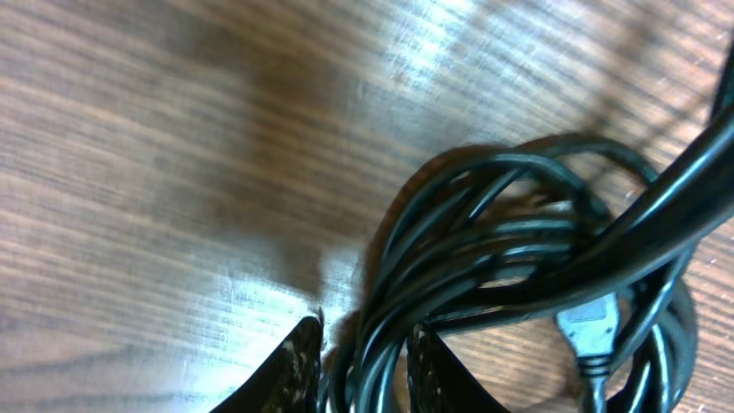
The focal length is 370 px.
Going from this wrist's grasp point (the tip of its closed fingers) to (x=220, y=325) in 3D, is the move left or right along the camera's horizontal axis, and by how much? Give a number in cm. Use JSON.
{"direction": "left", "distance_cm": 4.2}

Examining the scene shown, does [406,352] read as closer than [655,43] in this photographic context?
No

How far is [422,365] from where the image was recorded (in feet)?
0.24

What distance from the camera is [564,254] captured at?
0.334 feet

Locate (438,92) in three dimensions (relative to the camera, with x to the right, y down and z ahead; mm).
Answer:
(17, -28, 91)

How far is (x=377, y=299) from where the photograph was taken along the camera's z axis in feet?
0.34

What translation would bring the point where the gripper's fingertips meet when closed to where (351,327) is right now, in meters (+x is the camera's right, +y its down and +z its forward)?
(-0.004, 0.002, 0.016)

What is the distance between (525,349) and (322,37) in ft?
0.36

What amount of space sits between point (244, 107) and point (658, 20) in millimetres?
103

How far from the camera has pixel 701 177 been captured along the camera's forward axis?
0.10m

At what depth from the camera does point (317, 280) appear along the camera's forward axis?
0.10 meters

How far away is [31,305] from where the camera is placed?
0.329ft

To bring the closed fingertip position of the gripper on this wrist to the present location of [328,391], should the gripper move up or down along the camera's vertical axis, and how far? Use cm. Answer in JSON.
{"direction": "down", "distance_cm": 2.3}

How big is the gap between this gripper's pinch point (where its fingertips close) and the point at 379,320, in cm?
0.9

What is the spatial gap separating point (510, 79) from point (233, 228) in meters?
0.08

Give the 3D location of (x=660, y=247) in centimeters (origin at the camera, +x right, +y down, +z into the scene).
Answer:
(7.6, 1.0, 9.6)

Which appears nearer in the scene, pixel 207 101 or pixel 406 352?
pixel 207 101

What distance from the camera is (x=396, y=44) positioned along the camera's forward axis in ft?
0.28

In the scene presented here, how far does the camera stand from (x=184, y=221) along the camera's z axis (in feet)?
0.32

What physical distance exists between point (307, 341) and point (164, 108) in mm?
63

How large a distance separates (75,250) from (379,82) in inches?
3.53

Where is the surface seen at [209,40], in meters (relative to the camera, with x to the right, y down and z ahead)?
(-0.036, -0.037, 0.083)

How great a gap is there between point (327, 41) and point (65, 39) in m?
0.06

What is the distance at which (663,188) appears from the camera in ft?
0.32

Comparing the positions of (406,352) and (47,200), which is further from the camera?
(406,352)
